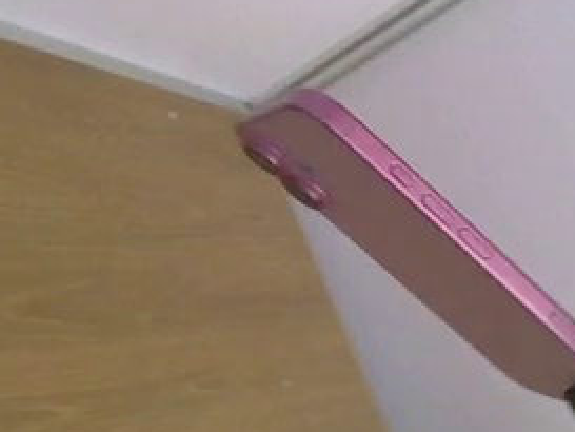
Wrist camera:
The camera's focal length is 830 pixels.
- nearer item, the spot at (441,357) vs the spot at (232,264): The spot at (232,264)
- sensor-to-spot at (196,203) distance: 76.4 cm
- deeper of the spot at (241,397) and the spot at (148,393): The spot at (241,397)
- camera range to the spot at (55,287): 55.4 cm
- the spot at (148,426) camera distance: 56.5 cm
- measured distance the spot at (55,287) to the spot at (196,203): 23.0 cm
